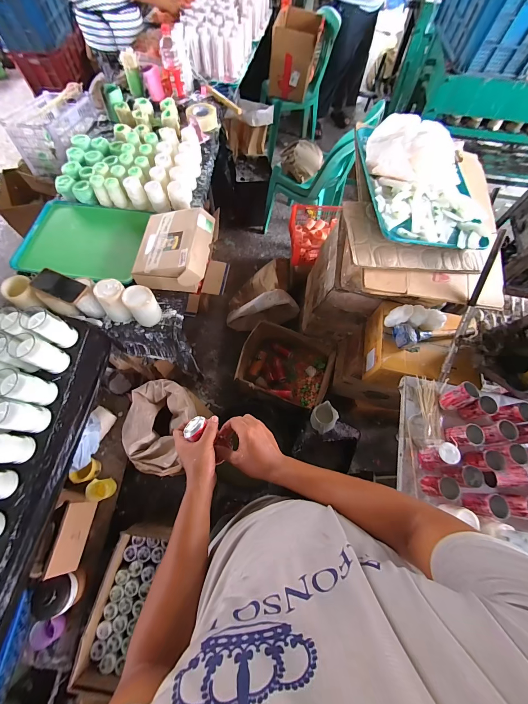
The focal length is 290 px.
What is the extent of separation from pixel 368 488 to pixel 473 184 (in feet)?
3.297

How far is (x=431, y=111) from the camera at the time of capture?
1.328 metres

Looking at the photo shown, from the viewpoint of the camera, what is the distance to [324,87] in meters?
2.053

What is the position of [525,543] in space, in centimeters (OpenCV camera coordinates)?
(52.8, 38.7, 57.6)

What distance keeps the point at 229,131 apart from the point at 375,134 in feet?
4.905

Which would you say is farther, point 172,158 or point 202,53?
point 202,53

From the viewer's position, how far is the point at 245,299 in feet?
5.306

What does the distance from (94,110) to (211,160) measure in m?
0.802

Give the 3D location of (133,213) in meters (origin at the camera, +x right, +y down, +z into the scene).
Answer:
(-0.481, -0.507, 1.046)

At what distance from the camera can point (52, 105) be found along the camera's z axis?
1464mm

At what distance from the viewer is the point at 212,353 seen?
1.599 m

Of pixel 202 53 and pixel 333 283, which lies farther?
pixel 202 53

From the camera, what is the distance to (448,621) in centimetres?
21.0

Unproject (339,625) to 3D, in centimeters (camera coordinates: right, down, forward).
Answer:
(6.3, 23.0, 24.0)

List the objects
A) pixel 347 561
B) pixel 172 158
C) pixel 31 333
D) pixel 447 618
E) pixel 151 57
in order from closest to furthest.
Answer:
pixel 447 618, pixel 347 561, pixel 31 333, pixel 172 158, pixel 151 57

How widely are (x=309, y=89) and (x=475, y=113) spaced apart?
113.7 cm

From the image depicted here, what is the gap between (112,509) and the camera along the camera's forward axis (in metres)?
1.077

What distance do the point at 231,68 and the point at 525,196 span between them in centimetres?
143.1

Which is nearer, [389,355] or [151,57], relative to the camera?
[389,355]

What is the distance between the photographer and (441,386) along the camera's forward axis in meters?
0.885

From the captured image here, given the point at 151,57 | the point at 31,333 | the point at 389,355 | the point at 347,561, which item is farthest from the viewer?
the point at 151,57

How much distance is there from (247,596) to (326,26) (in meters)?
2.625

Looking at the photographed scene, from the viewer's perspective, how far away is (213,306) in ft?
5.385
